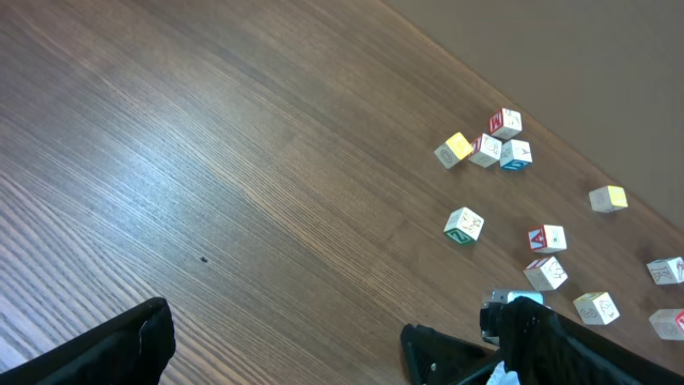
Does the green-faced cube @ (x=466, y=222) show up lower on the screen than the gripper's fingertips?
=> no
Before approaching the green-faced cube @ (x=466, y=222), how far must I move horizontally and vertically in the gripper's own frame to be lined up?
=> 14.5cm to the right, 13.7cm down
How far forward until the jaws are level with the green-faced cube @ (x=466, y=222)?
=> 27.8cm
